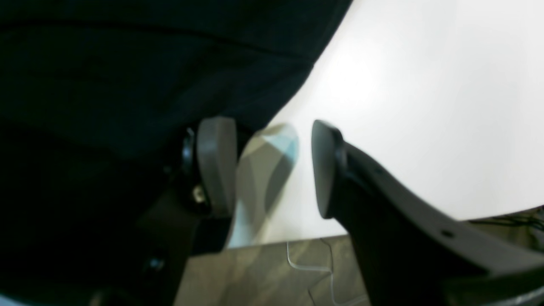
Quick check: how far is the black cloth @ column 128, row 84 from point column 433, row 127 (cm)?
Roughly 16.4 cm.

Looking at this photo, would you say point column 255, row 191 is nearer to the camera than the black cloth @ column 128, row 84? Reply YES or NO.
NO.

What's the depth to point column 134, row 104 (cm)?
Roughly 9.9 cm.

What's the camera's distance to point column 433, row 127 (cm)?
Roughly 14.0 cm.

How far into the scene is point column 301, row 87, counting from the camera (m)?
Roughly 0.116 m.

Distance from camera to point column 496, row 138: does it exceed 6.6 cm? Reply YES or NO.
YES.

